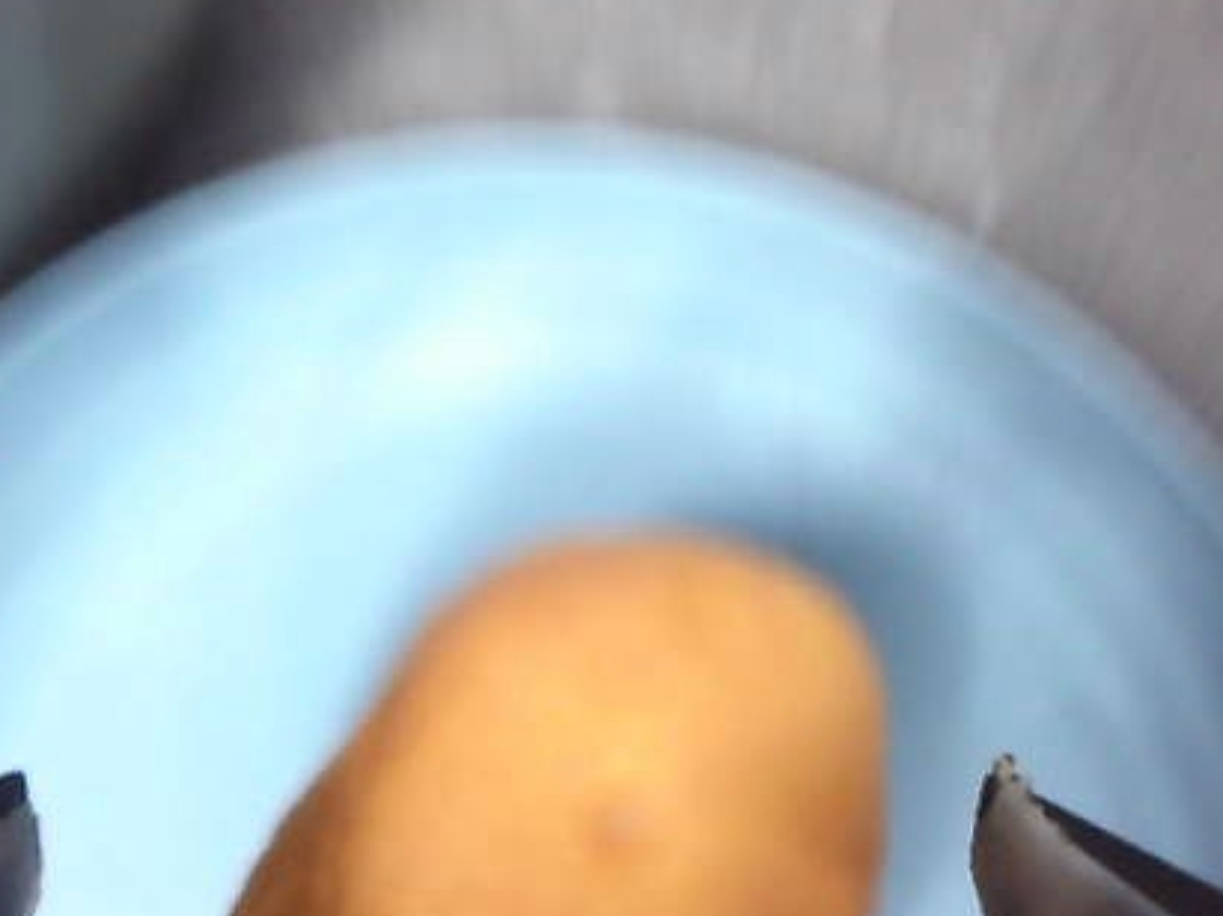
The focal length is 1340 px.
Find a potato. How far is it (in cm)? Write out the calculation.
Location: (557, 914)
Edge pixels: (239, 902), (870, 902)
Apparent size = 870 - 239 = 631 px
Real size: about 6.3 cm
Depth = focal length * real size / apparent size = 1340 * 6.3 / 631 = 13.4 cm
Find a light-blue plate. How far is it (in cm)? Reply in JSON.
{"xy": [141, 539], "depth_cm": 19.1}
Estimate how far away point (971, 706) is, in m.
0.18
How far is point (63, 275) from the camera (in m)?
0.19
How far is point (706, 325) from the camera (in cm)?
18.6
